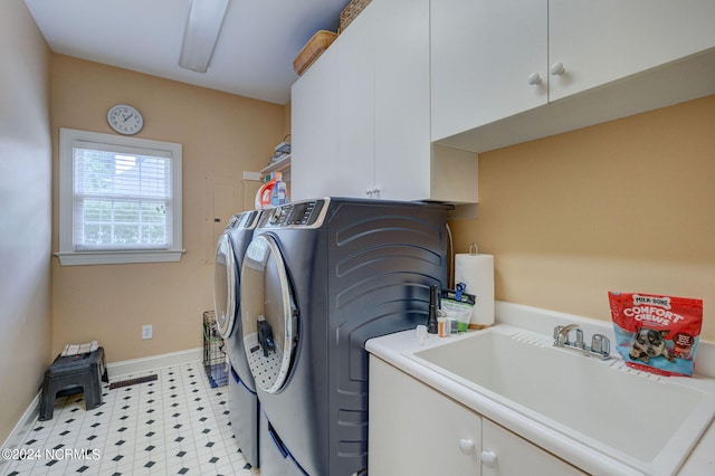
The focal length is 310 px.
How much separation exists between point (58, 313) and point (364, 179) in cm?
287

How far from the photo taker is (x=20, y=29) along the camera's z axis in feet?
6.47

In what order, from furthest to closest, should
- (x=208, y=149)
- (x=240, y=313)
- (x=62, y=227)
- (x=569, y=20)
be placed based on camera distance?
(x=208, y=149), (x=62, y=227), (x=240, y=313), (x=569, y=20)

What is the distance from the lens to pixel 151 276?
2961mm

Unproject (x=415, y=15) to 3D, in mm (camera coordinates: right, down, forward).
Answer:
(246, -954, 1335)

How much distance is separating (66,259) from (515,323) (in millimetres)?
3374

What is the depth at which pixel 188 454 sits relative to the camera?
1.83 metres

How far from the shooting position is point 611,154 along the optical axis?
1.10 metres

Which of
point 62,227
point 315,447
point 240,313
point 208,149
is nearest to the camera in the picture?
point 315,447

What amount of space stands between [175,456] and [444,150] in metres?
2.23

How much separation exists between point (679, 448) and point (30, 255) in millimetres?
3207

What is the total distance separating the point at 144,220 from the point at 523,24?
3236 mm

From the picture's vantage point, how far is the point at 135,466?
1.72 metres

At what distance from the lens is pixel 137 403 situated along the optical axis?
2363 millimetres

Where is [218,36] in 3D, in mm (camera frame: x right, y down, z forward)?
(-1036, -1502, 2322)

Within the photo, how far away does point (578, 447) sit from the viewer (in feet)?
1.93

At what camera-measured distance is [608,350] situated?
1.03m

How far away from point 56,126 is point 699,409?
3.99 metres

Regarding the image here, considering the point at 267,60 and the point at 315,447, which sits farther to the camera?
the point at 267,60

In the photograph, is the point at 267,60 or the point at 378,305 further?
the point at 267,60

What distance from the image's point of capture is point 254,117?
3.47 meters

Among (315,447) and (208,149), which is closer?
(315,447)

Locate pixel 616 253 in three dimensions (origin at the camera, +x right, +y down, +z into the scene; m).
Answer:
(0.91, 0.05, 1.10)
